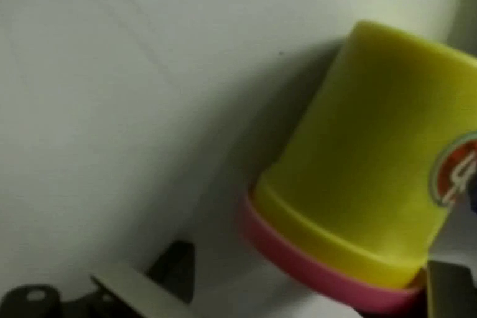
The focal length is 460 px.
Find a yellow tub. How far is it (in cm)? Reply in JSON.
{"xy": [359, 157], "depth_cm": 10.0}
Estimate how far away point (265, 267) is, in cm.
17.1
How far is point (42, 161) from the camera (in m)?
0.135
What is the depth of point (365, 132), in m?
0.099
